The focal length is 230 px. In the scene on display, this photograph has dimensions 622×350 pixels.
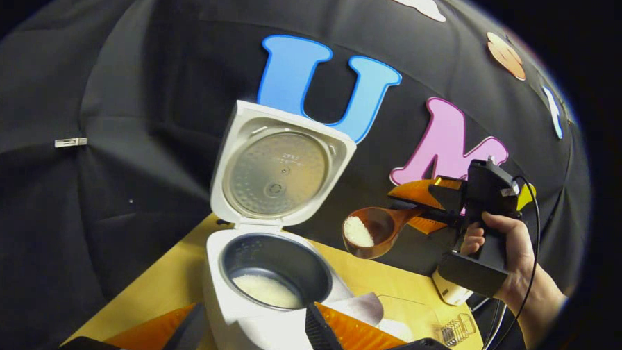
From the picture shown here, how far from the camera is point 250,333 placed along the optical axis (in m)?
0.16

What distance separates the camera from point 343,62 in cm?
47.0

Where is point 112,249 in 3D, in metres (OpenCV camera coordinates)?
(-0.633, 0.253, 0.464)

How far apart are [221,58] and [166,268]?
0.59 m

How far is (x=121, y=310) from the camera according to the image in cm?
20.3

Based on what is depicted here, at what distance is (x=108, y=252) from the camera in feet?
1.47

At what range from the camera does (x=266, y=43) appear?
451mm

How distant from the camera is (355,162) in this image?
0.58 meters

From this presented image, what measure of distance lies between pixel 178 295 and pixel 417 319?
2.069 feet

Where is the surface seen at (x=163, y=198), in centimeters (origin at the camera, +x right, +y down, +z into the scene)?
(-48.3, 7.4, 61.4)

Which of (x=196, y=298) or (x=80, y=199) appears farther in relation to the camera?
(x=80, y=199)

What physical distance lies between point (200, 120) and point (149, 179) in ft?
0.90

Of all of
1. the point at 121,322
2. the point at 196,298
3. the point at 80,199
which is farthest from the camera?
the point at 80,199

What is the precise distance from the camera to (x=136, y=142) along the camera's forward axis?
0.50 metres

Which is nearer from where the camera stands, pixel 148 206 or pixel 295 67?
pixel 295 67

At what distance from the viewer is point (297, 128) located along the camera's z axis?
13.89 inches

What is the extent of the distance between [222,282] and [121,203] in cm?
53.0
